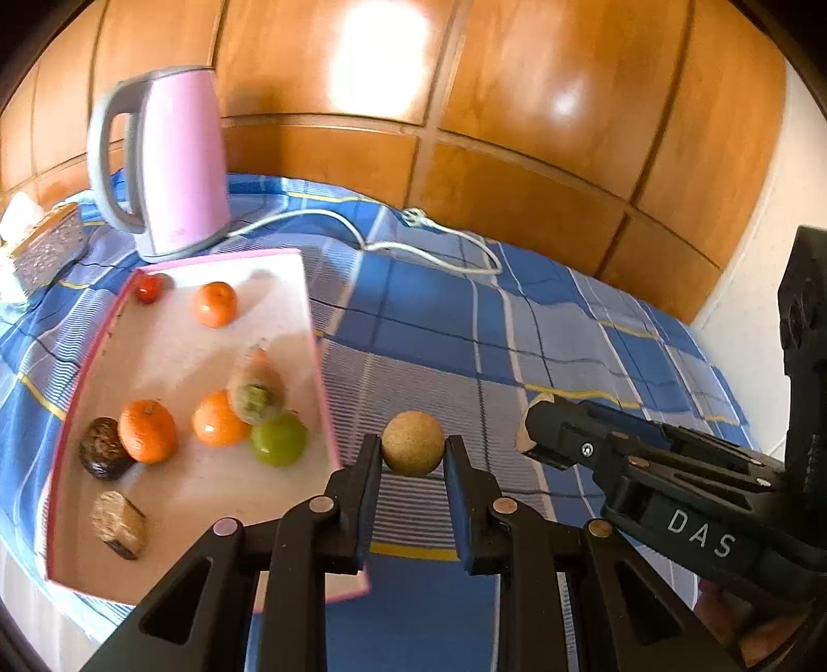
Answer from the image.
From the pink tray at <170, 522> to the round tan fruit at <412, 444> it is 14.8cm.
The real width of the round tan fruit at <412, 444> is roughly 2.4cm.
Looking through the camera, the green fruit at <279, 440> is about 15.2cm away.
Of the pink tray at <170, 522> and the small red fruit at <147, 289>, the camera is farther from the small red fruit.
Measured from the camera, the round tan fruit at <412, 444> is 11.1cm away.
